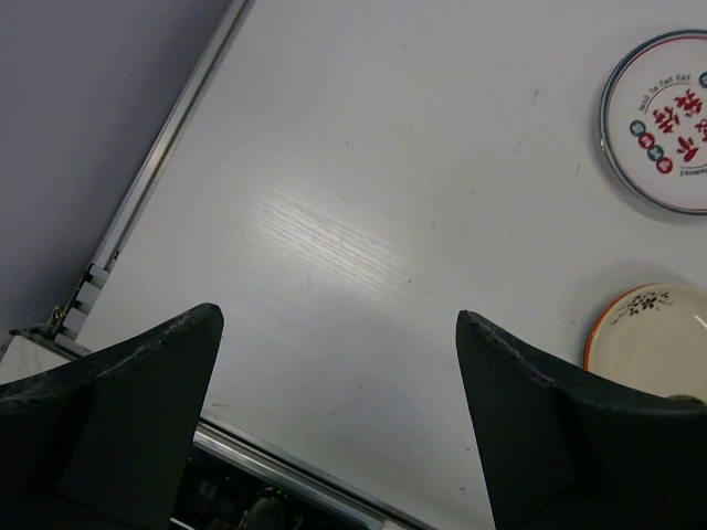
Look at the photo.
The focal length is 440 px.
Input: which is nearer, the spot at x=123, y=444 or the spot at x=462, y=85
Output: The closer one is the spot at x=123, y=444.
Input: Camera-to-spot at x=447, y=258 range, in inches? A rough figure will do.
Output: Looks like 17 inches.
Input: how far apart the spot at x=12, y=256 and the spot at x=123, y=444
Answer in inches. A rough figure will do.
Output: It's about 15 inches.
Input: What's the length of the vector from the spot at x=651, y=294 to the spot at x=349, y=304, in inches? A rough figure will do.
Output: I'd say 11 inches.
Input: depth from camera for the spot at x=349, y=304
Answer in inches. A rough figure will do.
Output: It's about 17 inches away.
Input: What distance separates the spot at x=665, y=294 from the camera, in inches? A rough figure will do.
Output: 16 inches or so.
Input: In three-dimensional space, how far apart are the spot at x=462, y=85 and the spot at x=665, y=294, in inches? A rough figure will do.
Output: The distance is about 11 inches.
